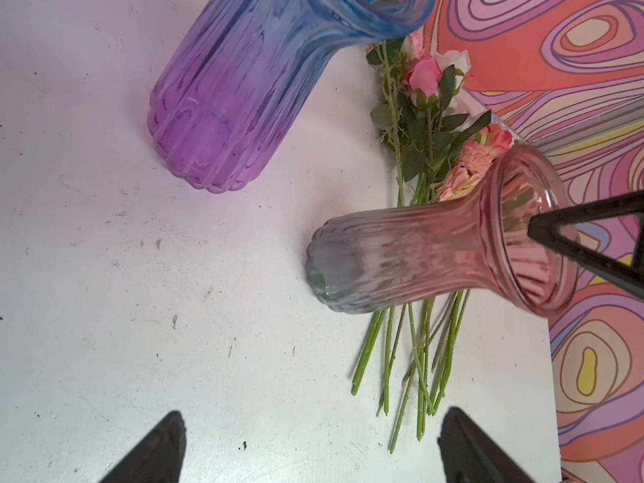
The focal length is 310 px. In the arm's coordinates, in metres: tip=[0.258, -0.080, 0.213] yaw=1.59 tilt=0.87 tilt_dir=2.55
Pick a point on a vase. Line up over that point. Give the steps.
Vase: pixel (266, 34)
Going straight down, the gripper lands at: (169, 364)
Error right in the image ≈ -0.003 m
Error up in the image ≈ 0.159 m
Image right, in the arm's axes = (cos(yaw), sin(yaw)) = (cos(1.59), sin(1.59)) = (-0.019, 1.000)
Image up, in the arm's axes = (-sin(yaw), cos(yaw)) = (-1.000, -0.019)
Move = error right · image right + error up · image up = -0.003 · (-0.019, 1.000) + 0.159 · (-1.000, -0.019) = (-0.159, -0.006) m
Target = tip + move = (0.258, -0.080) + (-0.159, -0.006) = (0.099, -0.086) m
Distance to move = √((-0.159)² + (-0.006)²) = 0.159 m
Lined up already (within 0.02 m)? 0.159 ≥ 0.02, so no
